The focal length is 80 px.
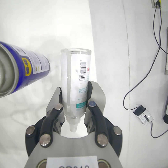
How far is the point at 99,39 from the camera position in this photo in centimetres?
69.7

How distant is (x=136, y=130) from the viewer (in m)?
1.037

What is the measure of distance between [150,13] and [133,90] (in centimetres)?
80.3

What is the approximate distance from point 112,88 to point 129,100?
25.4 centimetres

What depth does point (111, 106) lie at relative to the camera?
0.880 metres

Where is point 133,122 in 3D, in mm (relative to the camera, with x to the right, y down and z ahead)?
(616, 484, 978)

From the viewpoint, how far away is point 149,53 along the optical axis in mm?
816

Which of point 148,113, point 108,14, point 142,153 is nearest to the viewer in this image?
point 108,14

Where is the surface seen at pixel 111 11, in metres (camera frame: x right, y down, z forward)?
(0.253, -0.653, 0.667)

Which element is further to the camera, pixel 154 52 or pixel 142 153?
pixel 142 153

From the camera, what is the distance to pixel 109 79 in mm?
801

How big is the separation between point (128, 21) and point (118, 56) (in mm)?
345

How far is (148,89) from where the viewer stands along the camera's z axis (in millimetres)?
900

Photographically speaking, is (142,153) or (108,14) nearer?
(108,14)

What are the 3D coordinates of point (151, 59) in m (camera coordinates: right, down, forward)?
(0.723, -0.265, 0.831)

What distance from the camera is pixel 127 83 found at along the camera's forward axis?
845 millimetres

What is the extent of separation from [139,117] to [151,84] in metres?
0.402

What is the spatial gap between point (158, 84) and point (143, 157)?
125.7cm

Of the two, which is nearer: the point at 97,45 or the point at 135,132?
the point at 97,45

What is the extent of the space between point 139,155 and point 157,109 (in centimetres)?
82.0

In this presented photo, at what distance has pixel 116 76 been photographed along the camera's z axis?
807mm

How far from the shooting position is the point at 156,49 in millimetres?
816

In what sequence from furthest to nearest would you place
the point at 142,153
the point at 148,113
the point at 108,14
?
the point at 142,153 → the point at 148,113 → the point at 108,14
